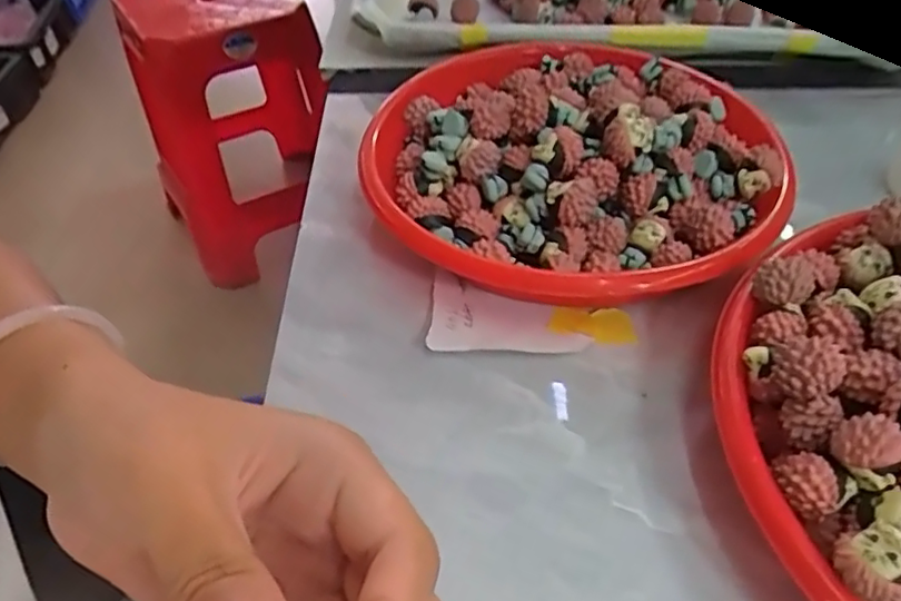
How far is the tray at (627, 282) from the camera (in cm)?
30.7
